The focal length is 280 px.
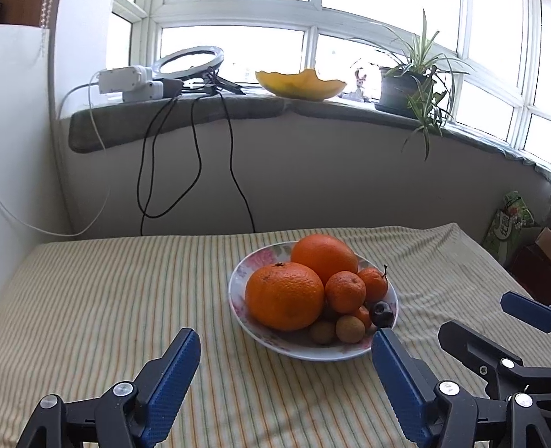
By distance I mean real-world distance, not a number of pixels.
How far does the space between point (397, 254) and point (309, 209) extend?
9.34 inches

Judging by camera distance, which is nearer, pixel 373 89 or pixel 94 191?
pixel 94 191

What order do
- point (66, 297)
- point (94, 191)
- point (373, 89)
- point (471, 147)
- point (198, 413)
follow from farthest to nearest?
point (373, 89) > point (471, 147) > point (94, 191) > point (66, 297) > point (198, 413)

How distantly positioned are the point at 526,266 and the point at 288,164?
77.7cm

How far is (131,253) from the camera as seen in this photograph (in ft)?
1.183

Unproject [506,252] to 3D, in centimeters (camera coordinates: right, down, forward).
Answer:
(71.6, 6.4, 65.5)

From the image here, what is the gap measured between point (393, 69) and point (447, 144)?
22.3 cm

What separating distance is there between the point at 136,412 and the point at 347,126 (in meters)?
0.553

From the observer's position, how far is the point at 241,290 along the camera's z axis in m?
0.277

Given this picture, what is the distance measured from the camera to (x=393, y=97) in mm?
570

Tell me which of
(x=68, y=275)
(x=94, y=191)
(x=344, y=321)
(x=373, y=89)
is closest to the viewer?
(x=344, y=321)

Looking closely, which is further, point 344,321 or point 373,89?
point 373,89

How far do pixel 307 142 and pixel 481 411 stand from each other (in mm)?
514

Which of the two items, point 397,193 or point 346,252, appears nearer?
point 346,252

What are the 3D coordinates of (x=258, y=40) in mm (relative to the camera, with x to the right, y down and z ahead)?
(-82, -818, 1057)

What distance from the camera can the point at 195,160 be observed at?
48.7cm

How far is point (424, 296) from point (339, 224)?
32.2 cm

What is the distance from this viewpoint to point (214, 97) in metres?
0.465

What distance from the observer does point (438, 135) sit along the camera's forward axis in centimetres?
55.5

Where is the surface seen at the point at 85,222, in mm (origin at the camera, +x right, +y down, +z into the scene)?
(-403, -16, 501)

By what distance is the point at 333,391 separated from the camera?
0.669 feet

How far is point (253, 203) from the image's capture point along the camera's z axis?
1.851ft

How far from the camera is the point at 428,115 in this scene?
442 millimetres
